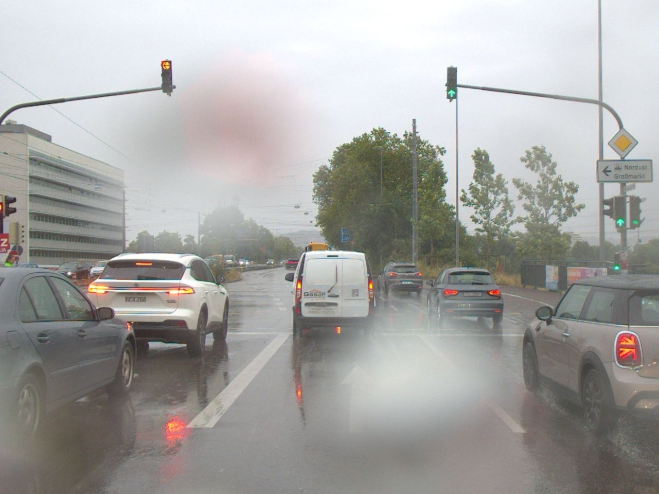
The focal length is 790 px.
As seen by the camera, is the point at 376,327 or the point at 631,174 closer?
the point at 376,327

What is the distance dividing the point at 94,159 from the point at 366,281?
6083mm

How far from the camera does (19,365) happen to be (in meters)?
6.15

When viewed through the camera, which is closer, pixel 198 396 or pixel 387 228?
pixel 198 396

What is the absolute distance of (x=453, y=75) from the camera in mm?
21154

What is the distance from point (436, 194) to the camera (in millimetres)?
60605

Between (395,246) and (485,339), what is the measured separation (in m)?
56.2

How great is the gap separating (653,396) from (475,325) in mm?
13137

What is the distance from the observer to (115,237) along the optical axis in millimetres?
12594

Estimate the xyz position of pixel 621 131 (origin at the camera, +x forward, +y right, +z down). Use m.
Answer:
(21.19, 8.01, -3.04)

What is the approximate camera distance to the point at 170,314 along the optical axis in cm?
1258

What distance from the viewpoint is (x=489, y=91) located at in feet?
70.7

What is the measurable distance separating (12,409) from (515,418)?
475 centimetres

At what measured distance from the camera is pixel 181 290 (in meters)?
12.7

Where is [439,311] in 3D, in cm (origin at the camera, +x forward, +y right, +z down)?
(1971, 279, 155)

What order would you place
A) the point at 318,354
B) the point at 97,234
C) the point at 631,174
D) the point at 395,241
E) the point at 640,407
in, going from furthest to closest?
the point at 395,241 → the point at 631,174 → the point at 318,354 → the point at 97,234 → the point at 640,407

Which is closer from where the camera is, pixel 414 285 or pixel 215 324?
pixel 215 324

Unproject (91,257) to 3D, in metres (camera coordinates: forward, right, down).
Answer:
(12.41, -3.70, 0.15)

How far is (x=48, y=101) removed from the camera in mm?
21592

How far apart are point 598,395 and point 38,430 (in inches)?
189

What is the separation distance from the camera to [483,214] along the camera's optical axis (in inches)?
1943

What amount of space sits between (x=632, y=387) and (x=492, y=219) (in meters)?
43.1

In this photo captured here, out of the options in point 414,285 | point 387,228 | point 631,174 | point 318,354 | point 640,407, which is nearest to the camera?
point 640,407
